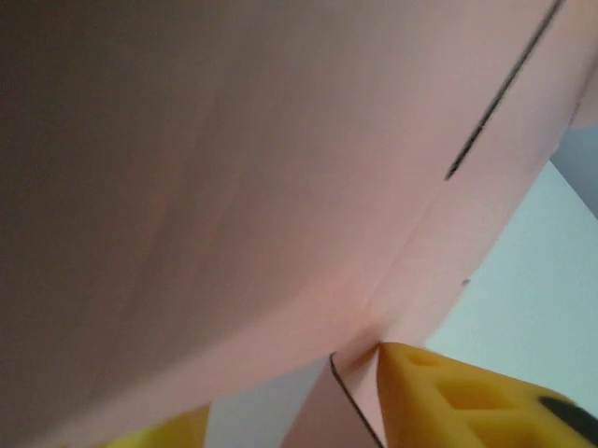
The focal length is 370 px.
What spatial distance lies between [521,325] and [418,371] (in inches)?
11.69

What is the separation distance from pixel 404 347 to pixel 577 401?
0.321m

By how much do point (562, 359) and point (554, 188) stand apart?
0.935ft

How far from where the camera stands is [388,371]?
0.084 meters

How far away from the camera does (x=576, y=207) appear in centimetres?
51.9

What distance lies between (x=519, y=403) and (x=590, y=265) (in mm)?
501

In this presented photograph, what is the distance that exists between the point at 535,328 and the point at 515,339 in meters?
0.040

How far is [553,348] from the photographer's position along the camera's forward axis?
0.319 m

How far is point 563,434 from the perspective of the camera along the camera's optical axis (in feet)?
0.178

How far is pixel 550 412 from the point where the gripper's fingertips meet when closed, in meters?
0.052

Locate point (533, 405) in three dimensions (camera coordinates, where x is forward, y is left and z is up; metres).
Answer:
(0.061, -0.040, -0.031)

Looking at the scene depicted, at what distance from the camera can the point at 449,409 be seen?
0.060 m

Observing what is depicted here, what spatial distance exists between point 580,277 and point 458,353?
0.269 m

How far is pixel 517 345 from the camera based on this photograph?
294mm

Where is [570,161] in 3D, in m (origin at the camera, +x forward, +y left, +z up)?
(0.576, -0.436, 0.100)

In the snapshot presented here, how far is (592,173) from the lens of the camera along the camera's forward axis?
1.841ft

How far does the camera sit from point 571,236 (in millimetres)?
458

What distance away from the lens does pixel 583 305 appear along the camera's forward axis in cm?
38.6

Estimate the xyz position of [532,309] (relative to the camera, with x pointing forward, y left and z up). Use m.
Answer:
(0.330, -0.215, -0.078)
